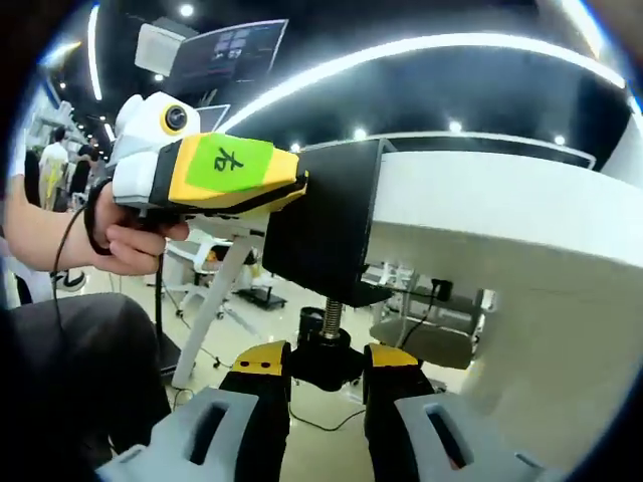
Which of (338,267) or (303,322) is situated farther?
(303,322)

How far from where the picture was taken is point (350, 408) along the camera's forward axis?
763mm

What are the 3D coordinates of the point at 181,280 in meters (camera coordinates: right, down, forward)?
(-1.238, 0.327, 1.419)

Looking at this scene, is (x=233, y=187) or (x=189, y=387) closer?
(x=233, y=187)

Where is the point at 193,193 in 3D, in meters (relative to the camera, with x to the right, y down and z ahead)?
(-0.047, -0.017, 0.061)

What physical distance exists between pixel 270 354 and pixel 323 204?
70 mm

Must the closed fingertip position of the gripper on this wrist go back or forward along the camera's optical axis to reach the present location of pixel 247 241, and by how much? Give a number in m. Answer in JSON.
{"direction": "forward", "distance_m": 0.481}

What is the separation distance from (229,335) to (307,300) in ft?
4.565

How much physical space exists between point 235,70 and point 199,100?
25.6 cm

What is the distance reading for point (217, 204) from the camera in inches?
2.83

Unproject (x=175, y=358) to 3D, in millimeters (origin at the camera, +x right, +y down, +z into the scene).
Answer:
(-725, 549, 674)

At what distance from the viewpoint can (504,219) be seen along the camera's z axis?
0.039 meters

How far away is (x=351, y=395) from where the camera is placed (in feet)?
2.866

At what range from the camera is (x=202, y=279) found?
1.485 m

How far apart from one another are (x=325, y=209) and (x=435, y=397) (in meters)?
0.077

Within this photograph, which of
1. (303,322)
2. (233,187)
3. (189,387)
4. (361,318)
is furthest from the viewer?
(361,318)

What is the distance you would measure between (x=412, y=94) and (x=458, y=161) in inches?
113.27

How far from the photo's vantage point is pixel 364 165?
0.064m

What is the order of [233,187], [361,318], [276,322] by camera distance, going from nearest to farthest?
[233,187], [276,322], [361,318]

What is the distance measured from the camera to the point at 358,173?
0.065 meters

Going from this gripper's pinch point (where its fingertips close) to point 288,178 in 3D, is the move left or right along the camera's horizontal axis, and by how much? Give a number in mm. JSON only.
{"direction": "left", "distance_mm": 25}

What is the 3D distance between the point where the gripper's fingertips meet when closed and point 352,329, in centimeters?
196.6

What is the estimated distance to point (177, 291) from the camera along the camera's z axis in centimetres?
141.3

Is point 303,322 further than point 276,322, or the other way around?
point 276,322

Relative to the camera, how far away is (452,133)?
234.2 cm

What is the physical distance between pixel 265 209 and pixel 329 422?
0.954 meters

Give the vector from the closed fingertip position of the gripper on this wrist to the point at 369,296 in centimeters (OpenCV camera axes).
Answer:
(0.3, -3.5, -5.2)
